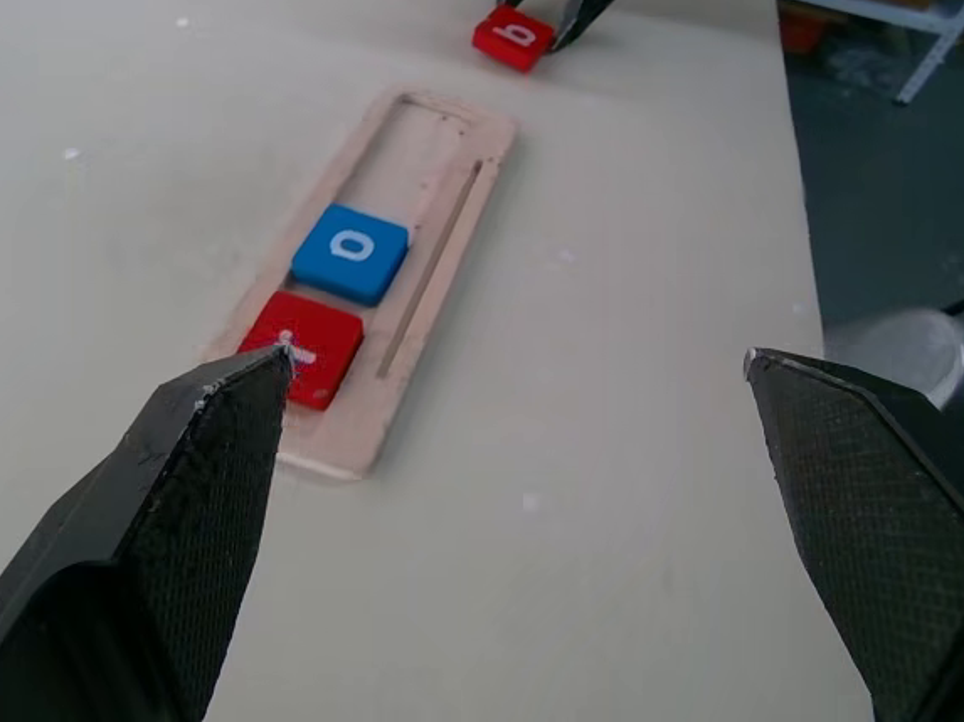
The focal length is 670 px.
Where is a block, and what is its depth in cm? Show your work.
Location: (350, 258)
Edges: (307, 239), (396, 270)
Span in pixels = sqrt((396 - 307)**2 + (270 - 239)**2) = 94 px
Physical span ~ 3.3 cm
Depth = focal length * physical span / span in pixels = 670 * 3.3 / 94 = 23.5 cm
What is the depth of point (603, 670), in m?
0.174
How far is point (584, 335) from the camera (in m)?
0.235
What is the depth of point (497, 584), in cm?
18.3
